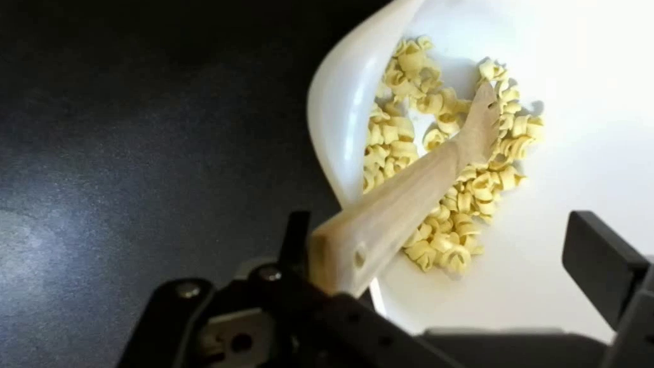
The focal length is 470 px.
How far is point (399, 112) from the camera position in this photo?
1.080ft

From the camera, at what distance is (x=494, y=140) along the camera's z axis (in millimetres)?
350

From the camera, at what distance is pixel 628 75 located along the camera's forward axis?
1.027 feet

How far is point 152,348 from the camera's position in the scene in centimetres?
9.1

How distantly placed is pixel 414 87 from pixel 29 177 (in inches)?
9.61

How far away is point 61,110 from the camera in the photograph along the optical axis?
0.849 ft

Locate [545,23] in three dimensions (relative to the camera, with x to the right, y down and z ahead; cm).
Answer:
(15.5, -11.4, 32.3)

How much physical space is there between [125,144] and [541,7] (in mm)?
285

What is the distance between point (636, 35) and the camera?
29.4cm

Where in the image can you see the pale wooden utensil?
(411, 200)

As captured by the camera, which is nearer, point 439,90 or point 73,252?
point 73,252

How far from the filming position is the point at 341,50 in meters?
0.152

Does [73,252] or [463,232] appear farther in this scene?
[463,232]

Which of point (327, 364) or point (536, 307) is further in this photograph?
point (536, 307)

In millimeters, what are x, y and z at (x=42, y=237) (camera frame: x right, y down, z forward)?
(-159, 30, 271)

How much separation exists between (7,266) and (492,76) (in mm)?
337

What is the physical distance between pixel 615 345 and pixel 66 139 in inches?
10.67

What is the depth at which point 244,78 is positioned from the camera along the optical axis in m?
0.296
